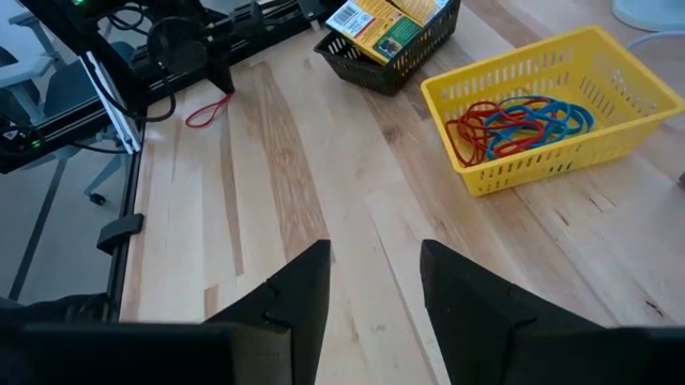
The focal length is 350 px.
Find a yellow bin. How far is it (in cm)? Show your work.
Position in the image: (598, 74)
Endpoints: (535, 42), (577, 168)
Size in the image = sqrt((577 - 535)**2 + (168 - 42)**2) = 133 px
Actual size ~ 11.5 cm
Distance from the camera = focal length * actual size / size in the image = 350 * 11.5 / 133 = 30.3 cm
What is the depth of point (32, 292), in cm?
163.1
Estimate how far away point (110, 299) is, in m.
0.365
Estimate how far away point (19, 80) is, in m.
1.109
